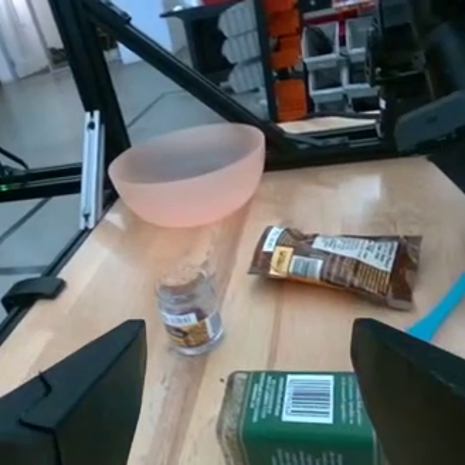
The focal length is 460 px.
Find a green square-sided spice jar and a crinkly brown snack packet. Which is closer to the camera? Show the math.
Green square-sided spice jar: at (298, 423), depth ≈ 21.1 cm
Crinkly brown snack packet: at (339, 265), depth ≈ 34.5 cm
Comparison: 21.1 < 34.5
Closer to the camera: green square-sided spice jar
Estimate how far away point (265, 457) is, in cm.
21.7
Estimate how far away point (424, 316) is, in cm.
30.9
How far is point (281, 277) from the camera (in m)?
0.36
